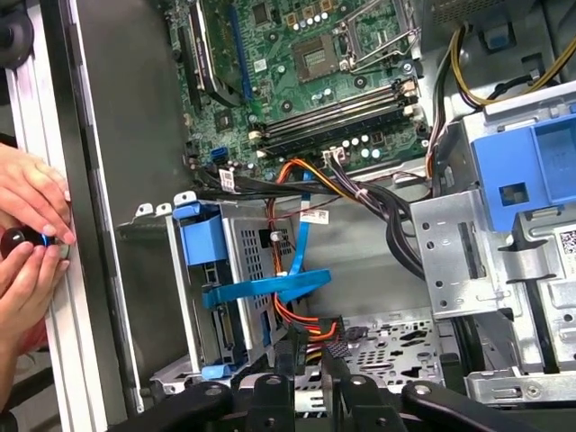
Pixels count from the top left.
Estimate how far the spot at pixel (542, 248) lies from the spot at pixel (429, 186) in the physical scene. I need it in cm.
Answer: 13.6
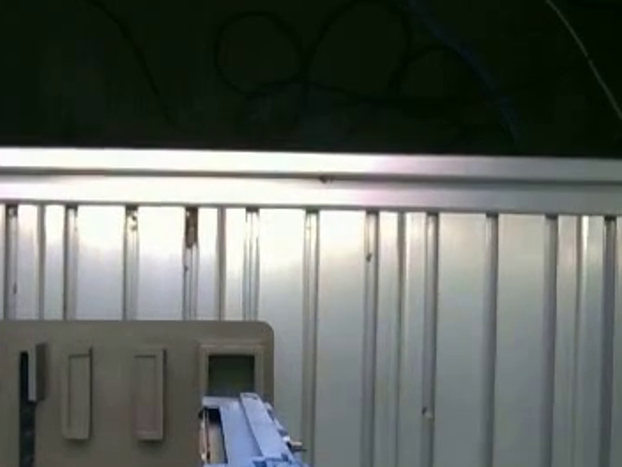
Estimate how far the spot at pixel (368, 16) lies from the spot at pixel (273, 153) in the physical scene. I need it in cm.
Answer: 95.9
